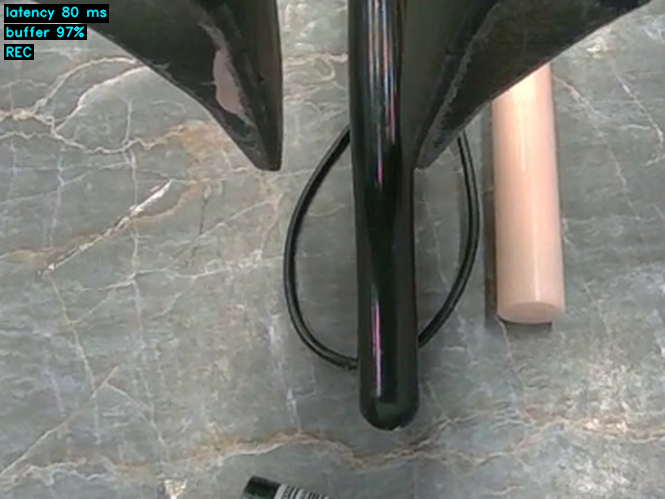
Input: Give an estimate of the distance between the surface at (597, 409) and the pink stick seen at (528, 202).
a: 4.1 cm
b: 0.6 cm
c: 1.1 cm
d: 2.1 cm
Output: a
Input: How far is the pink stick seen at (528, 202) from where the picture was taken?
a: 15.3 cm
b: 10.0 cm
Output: a
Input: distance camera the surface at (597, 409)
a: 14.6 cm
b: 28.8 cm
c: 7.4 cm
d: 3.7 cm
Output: a
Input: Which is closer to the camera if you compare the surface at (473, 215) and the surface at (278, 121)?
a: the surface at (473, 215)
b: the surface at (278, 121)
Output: b
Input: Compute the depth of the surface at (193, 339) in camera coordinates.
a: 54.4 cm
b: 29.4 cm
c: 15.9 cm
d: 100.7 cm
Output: c
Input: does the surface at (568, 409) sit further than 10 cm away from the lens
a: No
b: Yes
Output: b
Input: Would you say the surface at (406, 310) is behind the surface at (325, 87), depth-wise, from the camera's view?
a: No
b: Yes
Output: a
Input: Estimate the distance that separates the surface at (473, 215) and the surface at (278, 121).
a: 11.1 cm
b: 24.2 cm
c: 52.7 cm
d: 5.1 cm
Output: d
